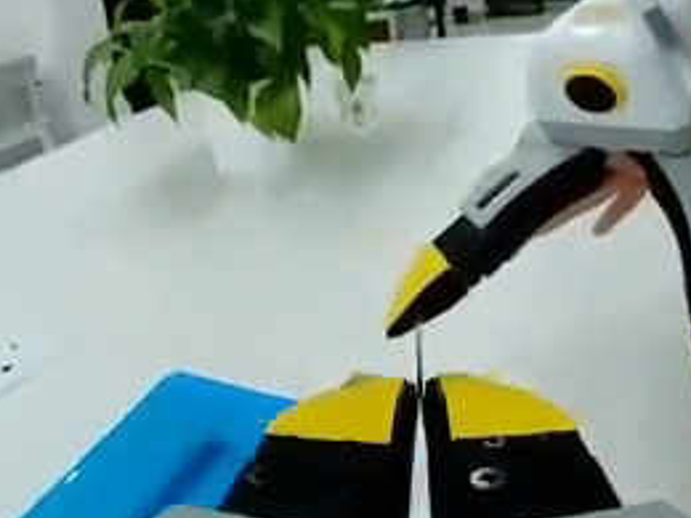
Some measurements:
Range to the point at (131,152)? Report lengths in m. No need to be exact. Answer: About 0.94 metres.
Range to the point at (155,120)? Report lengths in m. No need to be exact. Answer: About 1.15 metres.
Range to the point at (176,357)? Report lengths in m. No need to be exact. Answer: About 0.41 metres.
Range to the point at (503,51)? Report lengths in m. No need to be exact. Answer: About 1.34 metres.
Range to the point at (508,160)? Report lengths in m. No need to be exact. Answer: About 0.27 metres.
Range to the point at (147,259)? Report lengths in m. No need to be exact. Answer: About 0.56 metres.
